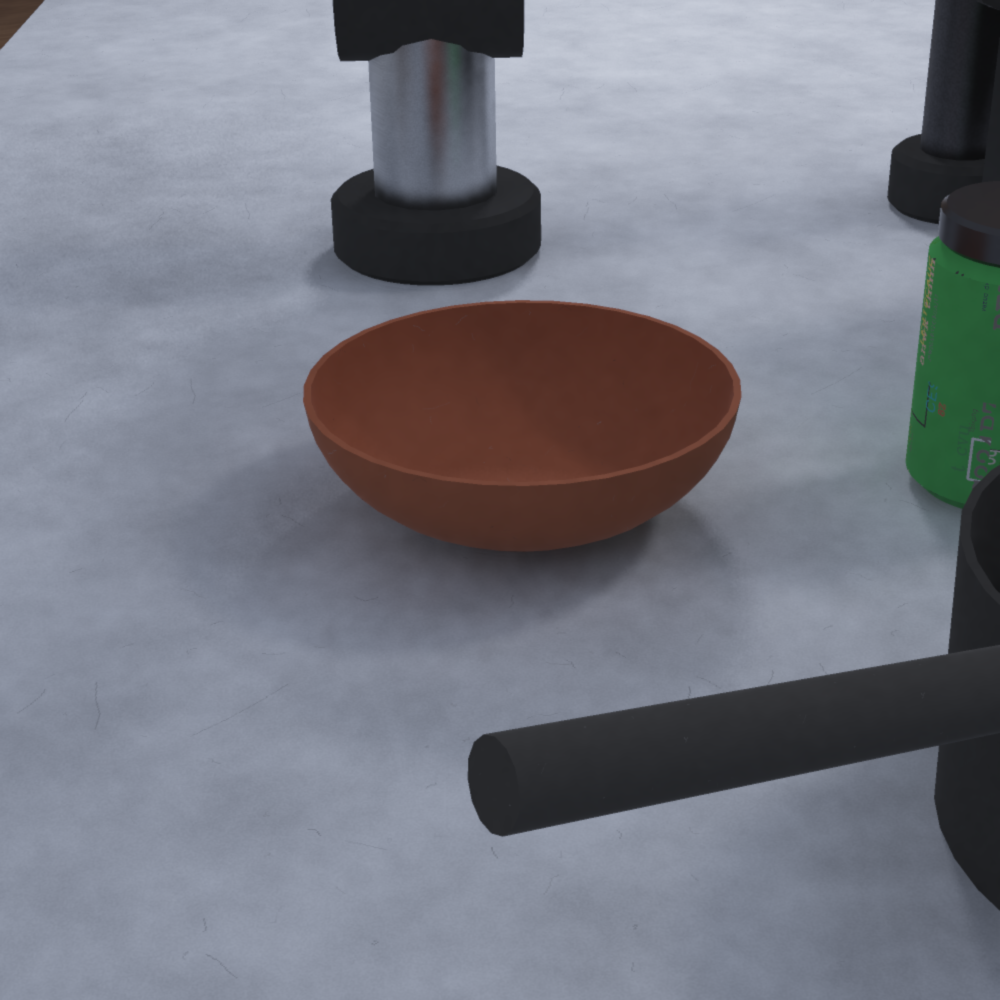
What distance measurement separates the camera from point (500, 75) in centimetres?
130.4

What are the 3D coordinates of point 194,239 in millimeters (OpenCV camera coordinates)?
(-176, -150, 1002)

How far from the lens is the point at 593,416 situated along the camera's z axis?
0.761m

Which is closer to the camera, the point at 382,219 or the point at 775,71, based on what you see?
the point at 382,219

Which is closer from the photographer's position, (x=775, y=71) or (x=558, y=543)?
(x=558, y=543)

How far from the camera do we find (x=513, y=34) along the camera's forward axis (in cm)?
89.0

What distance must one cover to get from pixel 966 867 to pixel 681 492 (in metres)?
0.194

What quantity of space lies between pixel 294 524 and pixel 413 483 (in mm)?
93

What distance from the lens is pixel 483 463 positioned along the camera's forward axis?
74.4 cm

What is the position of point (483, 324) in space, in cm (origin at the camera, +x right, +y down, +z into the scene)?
(-0.7, -7.8, 77.2)

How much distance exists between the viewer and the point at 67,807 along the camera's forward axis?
0.550m

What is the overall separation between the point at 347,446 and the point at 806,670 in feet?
0.612

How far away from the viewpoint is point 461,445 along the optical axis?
75.5 cm

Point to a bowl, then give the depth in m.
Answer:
(522, 420), 0.766 m

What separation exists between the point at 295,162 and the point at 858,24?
0.548m

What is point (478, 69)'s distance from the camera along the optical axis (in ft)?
2.988

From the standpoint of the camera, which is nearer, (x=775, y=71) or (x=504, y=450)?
(x=504, y=450)

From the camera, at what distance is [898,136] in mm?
1157
